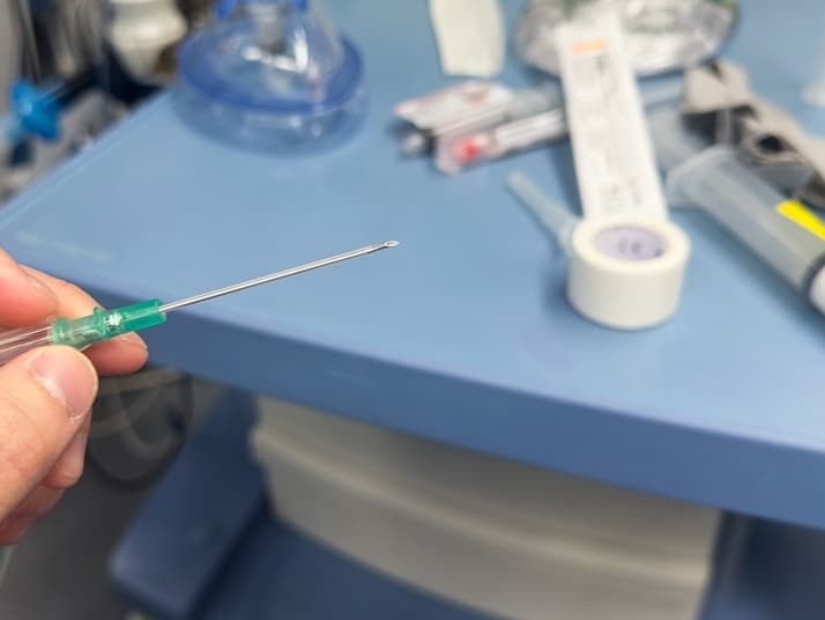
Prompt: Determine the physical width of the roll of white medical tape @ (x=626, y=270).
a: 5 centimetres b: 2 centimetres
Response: a

